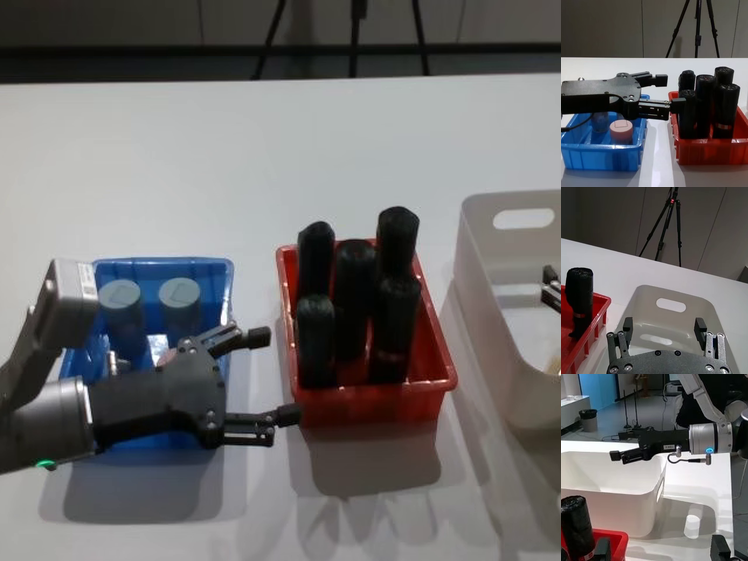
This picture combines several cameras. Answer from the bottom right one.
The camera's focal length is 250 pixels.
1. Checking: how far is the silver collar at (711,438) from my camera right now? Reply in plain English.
I'd say 17.4 inches.
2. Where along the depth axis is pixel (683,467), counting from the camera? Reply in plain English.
Estimated at 32.2 inches.
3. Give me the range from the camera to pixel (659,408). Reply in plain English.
Approximately 183.0 inches.
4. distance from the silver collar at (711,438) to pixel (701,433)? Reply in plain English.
Best guess: 0.8 inches.
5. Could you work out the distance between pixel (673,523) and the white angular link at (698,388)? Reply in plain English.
About 11.7 inches, straight-line.
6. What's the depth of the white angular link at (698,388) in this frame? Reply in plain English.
15.5 inches.
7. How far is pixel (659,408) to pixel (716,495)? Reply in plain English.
Estimated: 163.7 inches.
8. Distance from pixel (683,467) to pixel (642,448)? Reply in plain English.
Looks like 15.3 inches.
